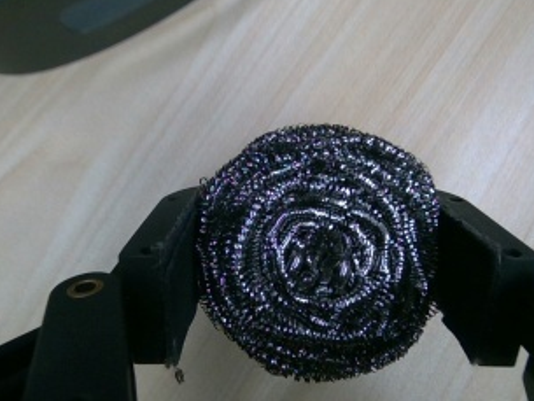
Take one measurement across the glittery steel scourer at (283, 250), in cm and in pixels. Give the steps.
Actual size: about 5.4 cm
Edge pixels: (196, 246), (434, 259)
Size in pixels = sqrt((434 - 196)^2 + (259 - 246)^2) = 238 px
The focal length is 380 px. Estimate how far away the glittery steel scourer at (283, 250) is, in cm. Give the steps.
Distance = focal length * actual size / size in pixels = 380 * 5.4 / 238 = 8.6 cm
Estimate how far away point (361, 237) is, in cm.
8.2
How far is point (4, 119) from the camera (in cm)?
14.6
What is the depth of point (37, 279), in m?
0.137
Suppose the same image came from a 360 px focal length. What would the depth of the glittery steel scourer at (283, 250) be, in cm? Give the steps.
Distance = focal length * actual size / size in pixels = 360 * 5.4 / 238 = 8.2 cm
